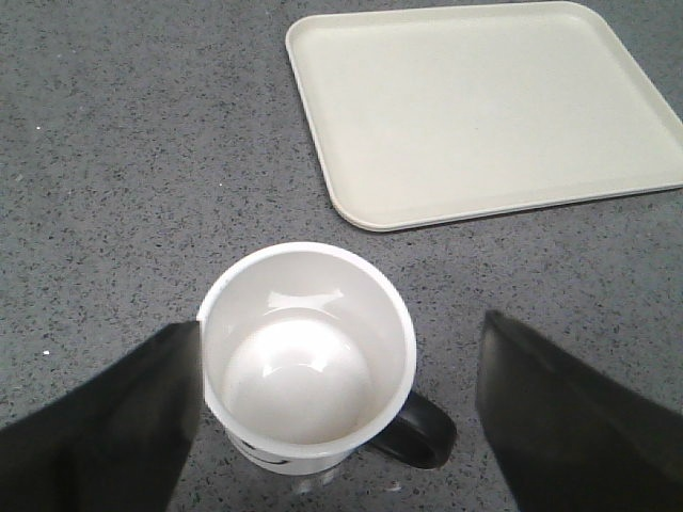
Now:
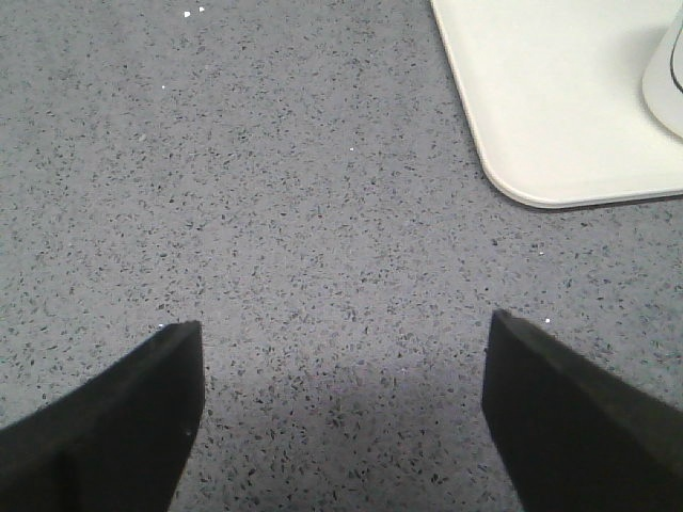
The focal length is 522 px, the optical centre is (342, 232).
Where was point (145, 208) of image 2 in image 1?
[25, 245]
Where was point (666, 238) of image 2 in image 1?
[469, 251]
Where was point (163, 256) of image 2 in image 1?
[46, 289]
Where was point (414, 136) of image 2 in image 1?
[275, 171]
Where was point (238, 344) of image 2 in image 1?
hidden
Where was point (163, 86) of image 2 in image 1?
[38, 127]
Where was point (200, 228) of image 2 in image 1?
[79, 262]
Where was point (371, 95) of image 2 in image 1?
[237, 135]
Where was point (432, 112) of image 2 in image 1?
[290, 150]
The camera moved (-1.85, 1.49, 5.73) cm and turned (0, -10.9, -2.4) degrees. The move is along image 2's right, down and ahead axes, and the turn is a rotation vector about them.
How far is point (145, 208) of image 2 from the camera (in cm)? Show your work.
Match in image 1: (25, 245)
Lens distortion: small
Without the rotation = (25, 245) rotated by (0, 10.9, 2.4) degrees = (148, 234)
Parallax in y = 234 − 208 = 26 px
Pixels from centre = 234 − 232 = 2 px
Depth = (focal length × move down − pixels from centre × move ahead) / parallax = (522 × 1.49 − 2 × 5.73) / 26 = (777.78 − 11.46) / 26 = 766.32 / 26 = 29.5 cm
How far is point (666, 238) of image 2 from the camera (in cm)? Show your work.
Match in image 1: (469, 251)
Lens distortion: small
Without the rotation = (469, 251) rotated by (0, 10.9, 2.4) degrees = (580, 260)
Parallax in x = 580 − 666 = -86 px
Pixels from centre = 580 − 342 = 238 px
Depth = (focal length × move right − pixels from centre × move ahead) / parallax = (522 × (-1.85) − 238 × 5.73) / (-86) = (-965.7 − 1363.74) / (-86) = -2329.44 / (-86) = 27.1 cm
